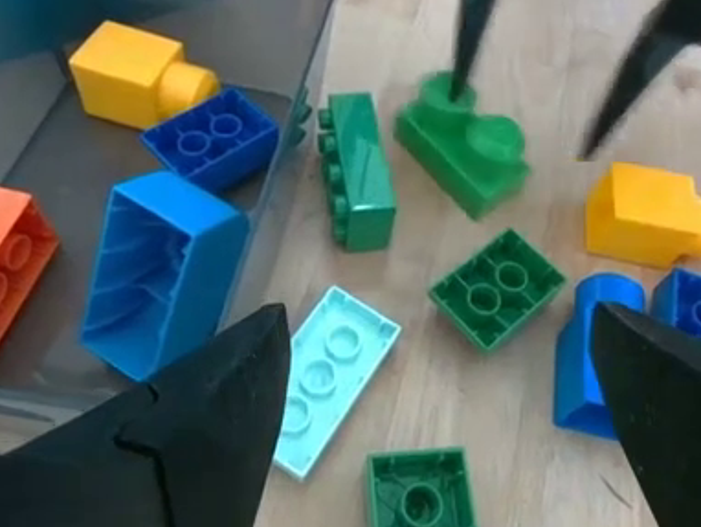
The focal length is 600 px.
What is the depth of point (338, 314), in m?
0.230
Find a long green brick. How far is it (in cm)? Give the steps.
Location: (356, 168)
Endpoints: (343, 94), (369, 250)
Size in pixels = √((369 − 343)² + (250 − 94)²) = 158 px
Real size ≈ 7.0 cm
Depth = focal length × real size / size in pixels = 600 × 7.0 / 158 = 26.6 cm
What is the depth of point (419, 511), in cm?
19.3
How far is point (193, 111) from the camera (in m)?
0.254
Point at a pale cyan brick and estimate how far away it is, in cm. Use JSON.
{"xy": [333, 364], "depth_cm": 21.6}
